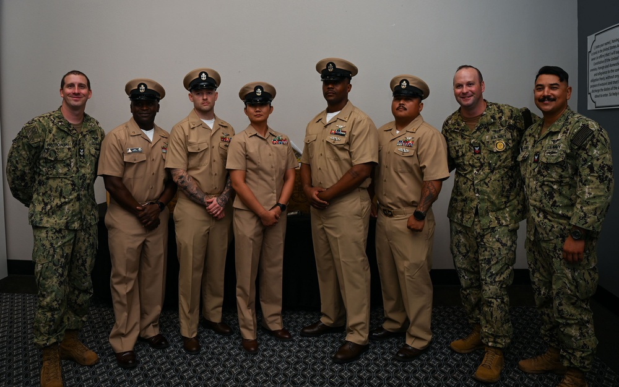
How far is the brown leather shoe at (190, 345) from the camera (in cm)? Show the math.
Edges: (182, 345), (200, 345)
True size across the line of sight ~ 11.7 cm
Size in pixels = 200 - 182 = 18 px
Focal length ~ 430 px
Depth = focal length * true size / size in pixels = 430 * 11.7 / 18 = 279.5 cm
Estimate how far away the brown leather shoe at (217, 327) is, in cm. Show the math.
Edges: (202, 325), (232, 330)
True size across the line of sight ~ 21.5 cm
Size in pixels = sqrt((232 - 202)**2 + (330 - 325)**2) = 30 px
Depth = focal length * true size / size in pixels = 430 * 21.5 / 30 = 308.2 cm
